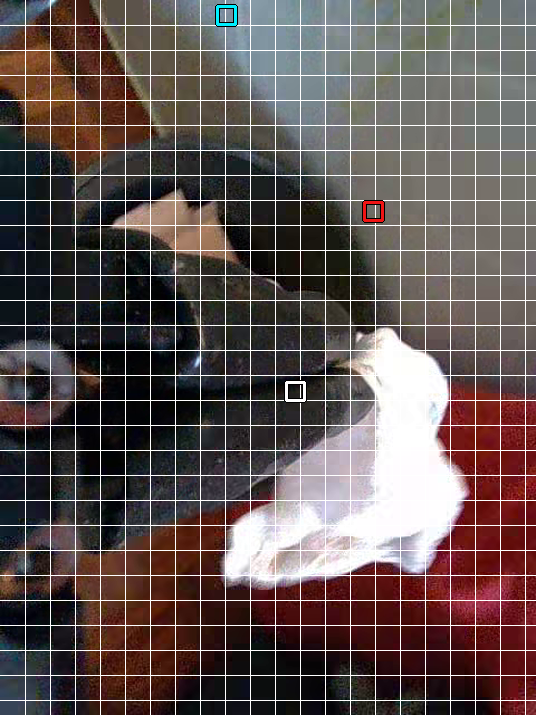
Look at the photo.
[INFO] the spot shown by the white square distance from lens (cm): 7
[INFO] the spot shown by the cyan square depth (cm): 36
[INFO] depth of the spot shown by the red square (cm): 35
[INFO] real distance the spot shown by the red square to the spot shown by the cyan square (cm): 20
